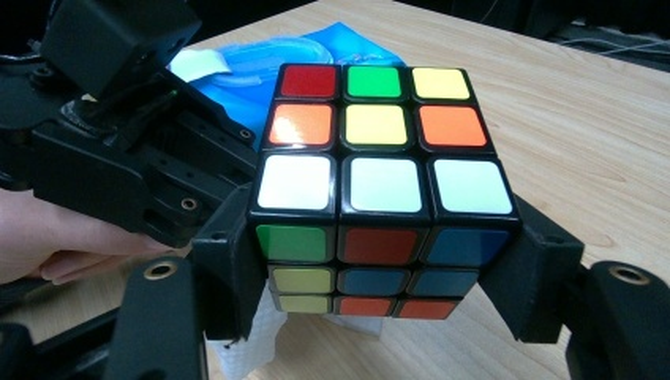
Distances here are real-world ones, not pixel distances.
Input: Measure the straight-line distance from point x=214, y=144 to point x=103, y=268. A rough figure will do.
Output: about 9 cm
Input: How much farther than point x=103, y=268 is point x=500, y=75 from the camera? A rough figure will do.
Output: about 19 cm
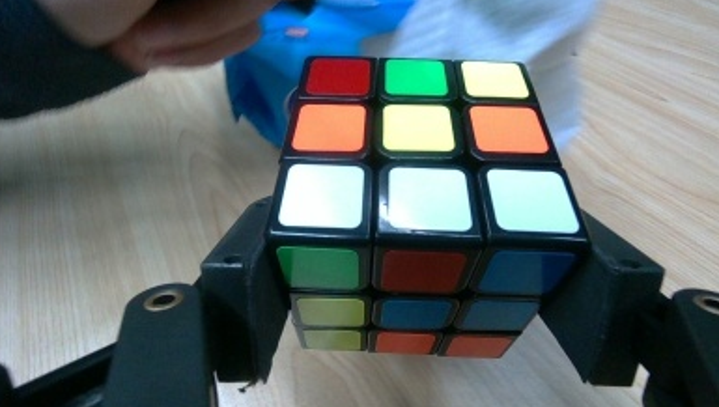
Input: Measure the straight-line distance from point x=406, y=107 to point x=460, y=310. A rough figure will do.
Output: about 4 cm
